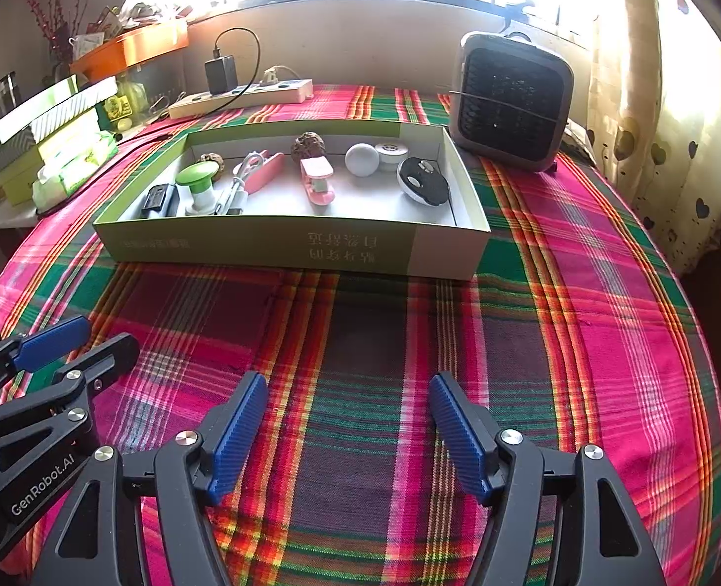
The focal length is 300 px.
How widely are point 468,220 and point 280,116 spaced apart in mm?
300

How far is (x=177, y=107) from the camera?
15.34 inches

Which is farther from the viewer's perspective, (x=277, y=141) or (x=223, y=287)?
(x=277, y=141)

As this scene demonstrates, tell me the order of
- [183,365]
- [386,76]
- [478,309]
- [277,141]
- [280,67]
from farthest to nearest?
[386,76] → [280,67] → [277,141] → [478,309] → [183,365]

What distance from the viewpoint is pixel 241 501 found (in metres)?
0.090

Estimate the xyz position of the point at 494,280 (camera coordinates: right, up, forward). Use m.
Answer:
(0.078, 0.007, 0.165)

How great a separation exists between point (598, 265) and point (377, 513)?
0.223 meters

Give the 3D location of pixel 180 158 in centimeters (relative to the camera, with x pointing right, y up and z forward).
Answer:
(-16.4, 12.5, 22.5)

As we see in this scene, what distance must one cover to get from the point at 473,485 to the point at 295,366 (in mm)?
89

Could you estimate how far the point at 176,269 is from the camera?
165 millimetres

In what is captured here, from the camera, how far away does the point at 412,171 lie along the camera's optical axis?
194 millimetres

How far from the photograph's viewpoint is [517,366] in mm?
131

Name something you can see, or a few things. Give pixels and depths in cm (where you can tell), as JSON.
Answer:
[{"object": "pink clip", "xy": [317, 179], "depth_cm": 18.2}, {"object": "heater", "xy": [511, 102], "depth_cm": 21.5}, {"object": "white cable", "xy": [239, 186]}, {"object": "green-topped stopper", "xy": [198, 176], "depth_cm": 17.8}, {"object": "power strip", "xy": [244, 98], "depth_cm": 38.2}, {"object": "white ball", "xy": [361, 160], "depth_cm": 21.2}]

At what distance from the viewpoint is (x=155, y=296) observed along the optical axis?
15.1 cm

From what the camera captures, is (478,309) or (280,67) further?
(280,67)

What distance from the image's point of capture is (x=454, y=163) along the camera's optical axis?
197 millimetres

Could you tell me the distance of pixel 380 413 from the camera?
11.7 centimetres

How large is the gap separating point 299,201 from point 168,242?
0.094 meters
